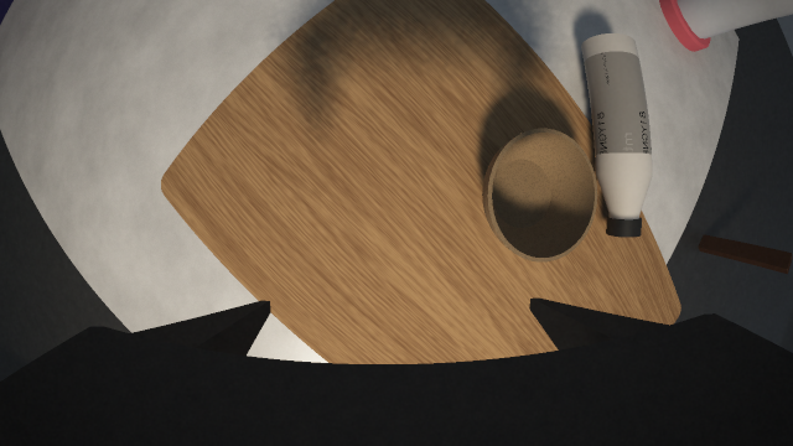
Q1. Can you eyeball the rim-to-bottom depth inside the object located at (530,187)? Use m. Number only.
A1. 0.034

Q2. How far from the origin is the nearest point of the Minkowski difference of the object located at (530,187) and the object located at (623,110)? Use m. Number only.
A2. 0.023

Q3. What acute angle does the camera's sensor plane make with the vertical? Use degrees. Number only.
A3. 81

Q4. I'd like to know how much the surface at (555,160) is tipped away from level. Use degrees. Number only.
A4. 60

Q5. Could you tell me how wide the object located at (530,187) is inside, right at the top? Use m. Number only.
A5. 0.077

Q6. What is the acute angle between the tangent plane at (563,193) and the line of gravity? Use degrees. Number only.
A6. 34

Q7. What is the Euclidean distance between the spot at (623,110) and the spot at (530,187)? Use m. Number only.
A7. 0.092

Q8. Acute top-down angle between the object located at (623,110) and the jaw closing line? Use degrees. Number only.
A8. 87

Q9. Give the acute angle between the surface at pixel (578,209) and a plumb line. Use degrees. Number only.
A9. 17

